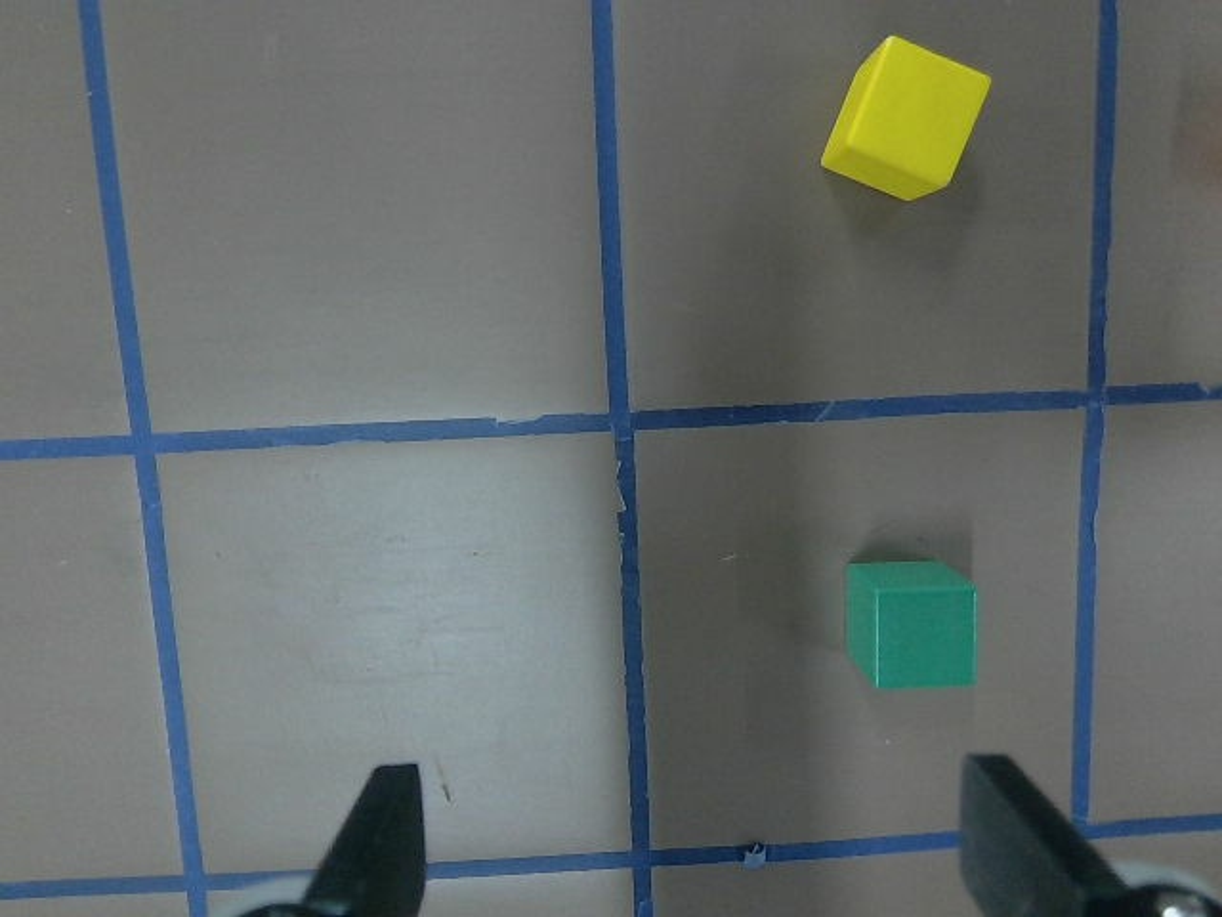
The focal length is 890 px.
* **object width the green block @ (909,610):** 61mm
